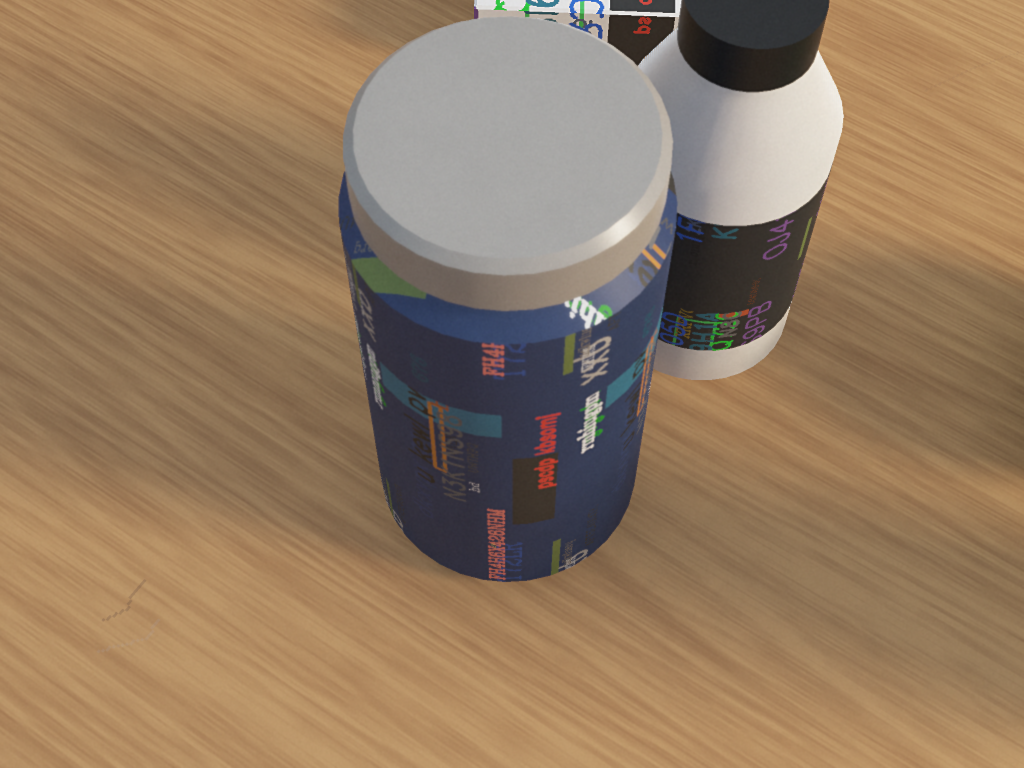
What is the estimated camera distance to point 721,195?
32.8 cm

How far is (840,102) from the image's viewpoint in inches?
13.33

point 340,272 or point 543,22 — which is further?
point 340,272

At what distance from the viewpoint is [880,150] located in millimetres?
435

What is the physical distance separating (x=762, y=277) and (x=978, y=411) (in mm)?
77

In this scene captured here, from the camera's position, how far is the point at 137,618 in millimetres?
363

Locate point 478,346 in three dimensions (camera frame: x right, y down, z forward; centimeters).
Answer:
(-0.6, -0.7, 26.9)

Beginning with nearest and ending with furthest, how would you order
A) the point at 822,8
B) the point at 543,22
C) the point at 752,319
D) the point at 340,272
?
1. the point at 543,22
2. the point at 822,8
3. the point at 752,319
4. the point at 340,272

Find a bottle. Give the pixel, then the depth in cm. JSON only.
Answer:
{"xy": [741, 174], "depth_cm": 32.5}

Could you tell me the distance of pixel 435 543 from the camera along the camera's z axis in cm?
35.4

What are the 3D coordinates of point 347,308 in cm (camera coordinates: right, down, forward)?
(-4.4, -2.0, 40.8)

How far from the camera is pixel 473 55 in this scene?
0.275m

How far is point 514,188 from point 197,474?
157 millimetres

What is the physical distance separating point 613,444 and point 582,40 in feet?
0.288

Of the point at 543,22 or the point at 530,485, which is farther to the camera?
the point at 530,485

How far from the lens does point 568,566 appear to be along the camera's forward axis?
0.362 metres

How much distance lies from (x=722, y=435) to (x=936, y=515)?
2.23 inches

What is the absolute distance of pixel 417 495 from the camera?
337 mm
